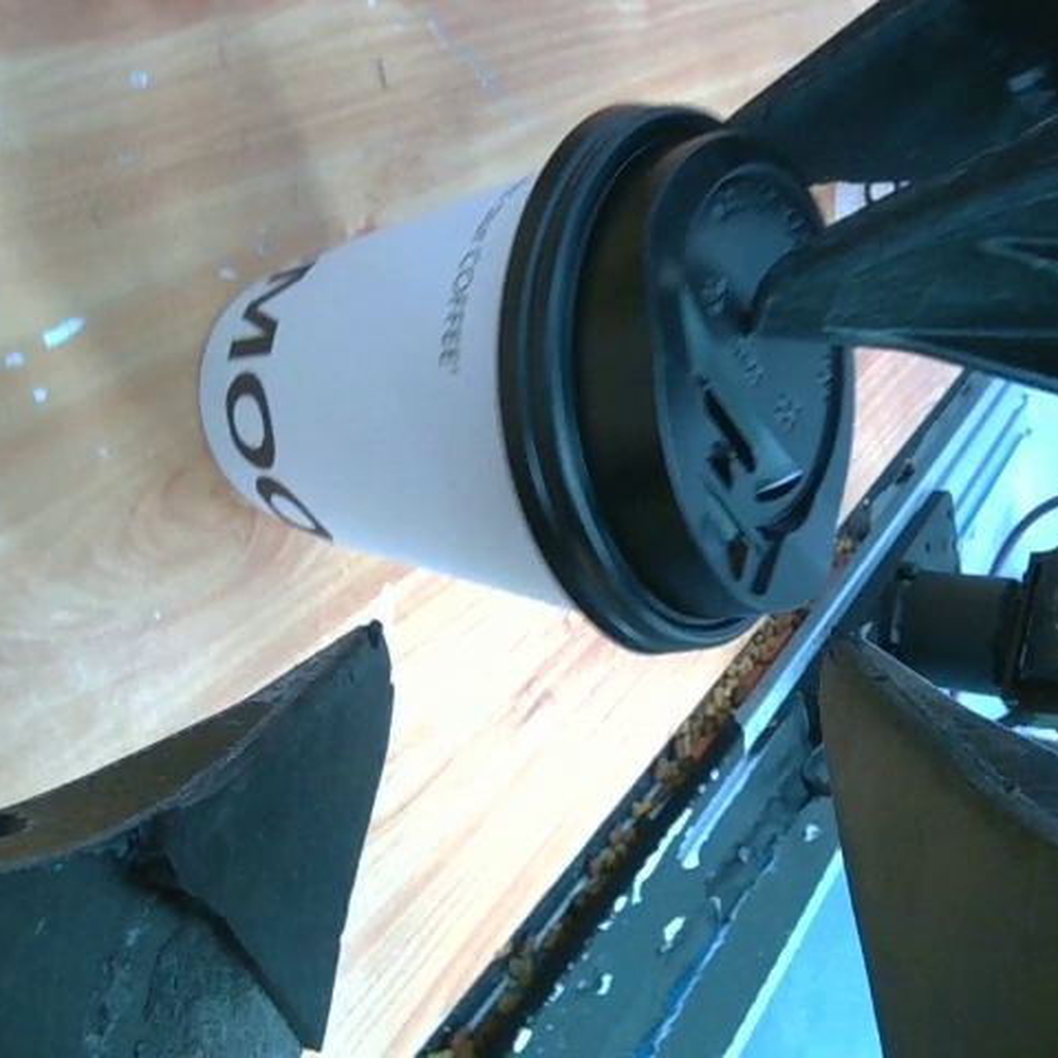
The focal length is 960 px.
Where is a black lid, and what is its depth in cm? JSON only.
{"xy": [677, 417], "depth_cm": 13.3}
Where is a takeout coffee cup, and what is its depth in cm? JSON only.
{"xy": [503, 408], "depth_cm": 12.9}
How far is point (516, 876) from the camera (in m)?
0.30
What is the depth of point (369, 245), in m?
0.17
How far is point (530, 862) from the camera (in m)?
0.30
